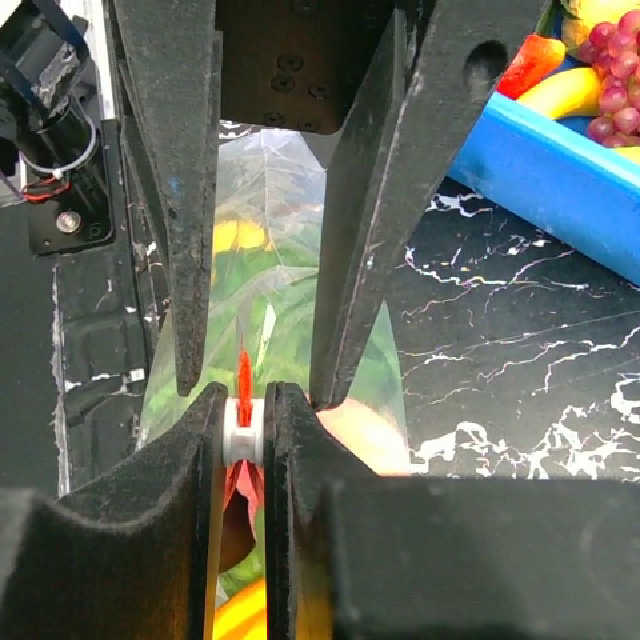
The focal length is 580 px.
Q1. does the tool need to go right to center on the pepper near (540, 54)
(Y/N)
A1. Y

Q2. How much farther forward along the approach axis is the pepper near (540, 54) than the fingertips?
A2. 14.6 in

